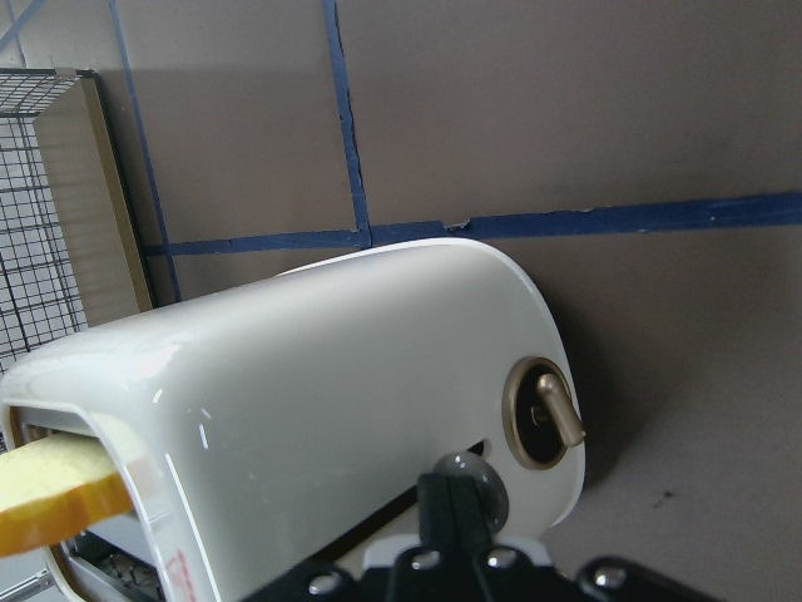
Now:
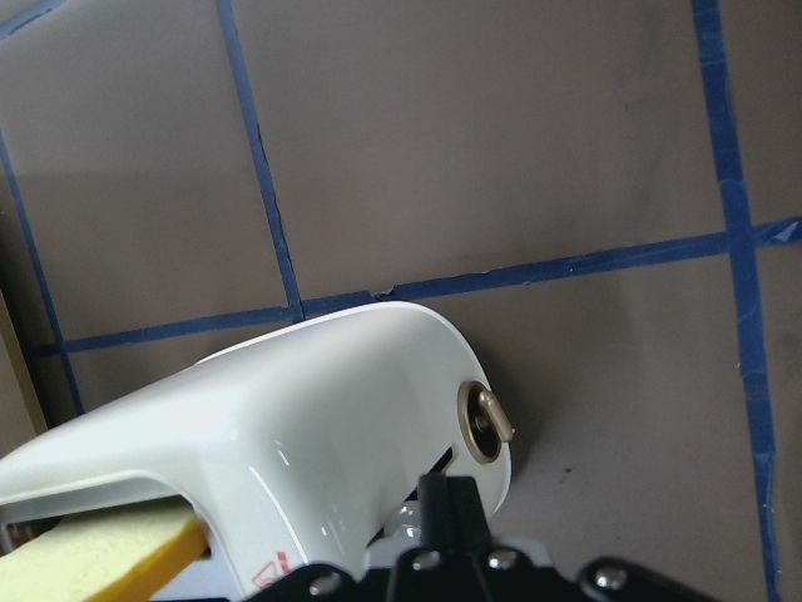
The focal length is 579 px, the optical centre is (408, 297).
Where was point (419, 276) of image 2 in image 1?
[501, 209]
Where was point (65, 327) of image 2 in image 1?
[170, 229]
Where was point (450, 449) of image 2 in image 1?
[480, 444]
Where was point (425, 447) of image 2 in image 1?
[433, 440]
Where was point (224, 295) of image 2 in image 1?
[297, 211]
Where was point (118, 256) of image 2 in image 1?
[208, 159]
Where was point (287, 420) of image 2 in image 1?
[218, 381]
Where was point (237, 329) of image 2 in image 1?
[307, 250]
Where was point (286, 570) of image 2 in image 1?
[185, 574]
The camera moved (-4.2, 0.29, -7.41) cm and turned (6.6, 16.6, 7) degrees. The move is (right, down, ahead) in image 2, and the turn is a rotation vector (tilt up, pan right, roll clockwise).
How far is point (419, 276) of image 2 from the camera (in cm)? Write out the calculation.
Match in image 1: (501, 209)
Lens distortion: small
With the camera's turn undone = (501, 209) rotated by (-6.6, -16.6, -7) degrees = (325, 276)
Parallax in x = 325 - 419 = -94 px
Pixels from centre = 325 - 408 = -83 px
Depth = (focal length * move right - pixels from centre * move ahead) / parallax = (579 * (-4.2) - (-83) * (-7.41)) / (-94) = (-2431.8 - 615.03) / (-94) = -3046.83 / (-94) = 32.4 cm
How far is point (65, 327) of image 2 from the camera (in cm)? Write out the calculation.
Match in image 1: (170, 229)
Lens distortion: small
With the camera's turn undone = (170, 229) rotated by (-6.6, -16.6, -7) degrees = (-62, 336)
Parallax in x = -62 - 65 = -127 px
Pixels from centre = -62 - 408 = -470 px
Depth = (focal length * move right - pixels from centre * move ahead) / parallax = (579 * (-4.2) - (-470) * (-7.41)) / (-127) = (-2431.8 - 3482.7) / (-127) = -5914.5 / (-127) = 46.6 cm
